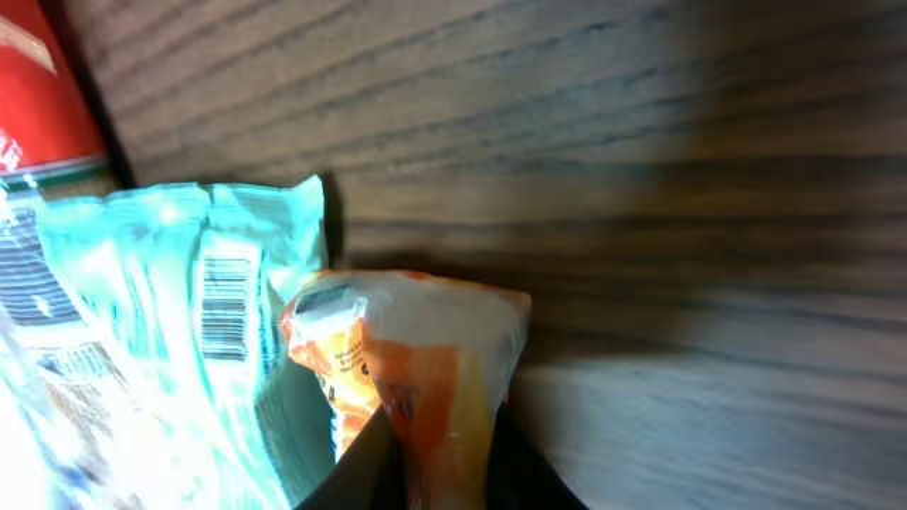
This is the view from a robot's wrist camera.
Please state where the teal packet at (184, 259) is relative to the camera as three numbers (x, y, z) in centimeters, using axes x right, y down, z forward.
[-5.9, 0.2, 10.2]

Quick one: the printed barcode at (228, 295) relative to the gripper fingertips, in centimeters, axes x right, y down, z forward?
[-4.8, -2.6, 0.6]

